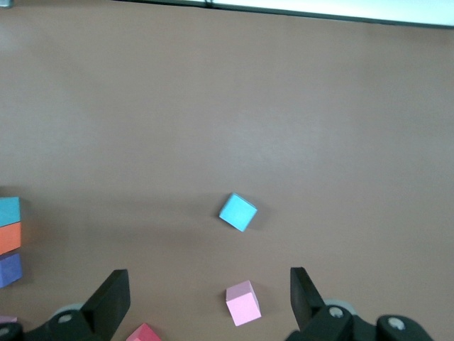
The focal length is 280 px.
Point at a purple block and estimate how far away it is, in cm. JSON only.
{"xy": [11, 269], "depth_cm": 61.5}
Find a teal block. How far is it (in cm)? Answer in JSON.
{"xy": [10, 205], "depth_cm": 61.6}
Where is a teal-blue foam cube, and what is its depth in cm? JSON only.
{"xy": [238, 211], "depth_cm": 59.6}
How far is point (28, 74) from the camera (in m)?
0.641
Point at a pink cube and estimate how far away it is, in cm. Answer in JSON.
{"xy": [242, 301], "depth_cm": 59.5}
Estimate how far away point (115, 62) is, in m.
0.644
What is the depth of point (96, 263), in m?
0.651
